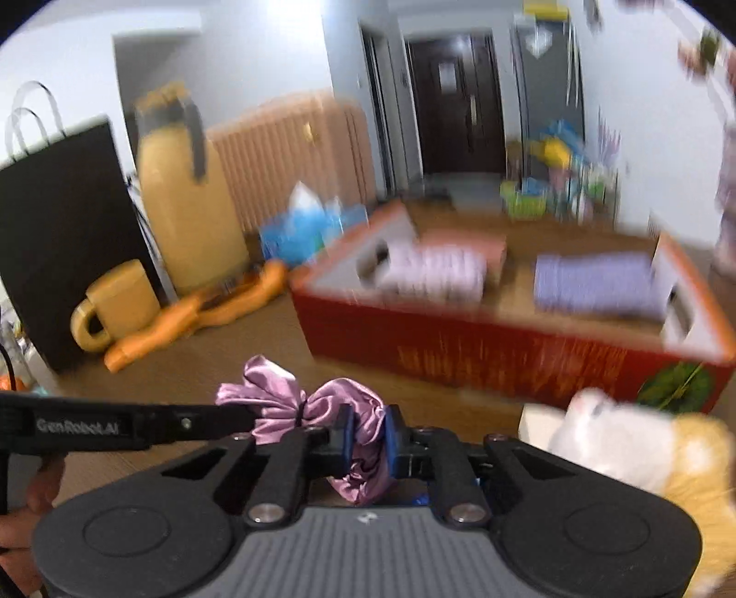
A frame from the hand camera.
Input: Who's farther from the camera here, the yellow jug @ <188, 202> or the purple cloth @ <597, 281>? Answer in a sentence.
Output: That's the yellow jug.
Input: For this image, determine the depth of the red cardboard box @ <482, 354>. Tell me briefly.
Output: Depth: 8.0 inches.
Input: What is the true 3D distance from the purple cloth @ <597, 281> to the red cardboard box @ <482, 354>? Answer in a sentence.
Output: I get 6.9 inches.
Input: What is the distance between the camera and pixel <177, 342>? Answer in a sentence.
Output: That's 13.8 inches.
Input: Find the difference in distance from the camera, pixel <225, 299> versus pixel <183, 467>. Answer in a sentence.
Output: It's 13.2 inches farther away.
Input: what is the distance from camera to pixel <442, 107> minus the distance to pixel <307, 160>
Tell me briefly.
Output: Around 126.6 inches deeper.
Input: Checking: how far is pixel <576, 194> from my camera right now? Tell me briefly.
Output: 63.8 inches, roughly.
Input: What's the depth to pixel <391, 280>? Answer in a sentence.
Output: Its depth is about 12.4 inches.
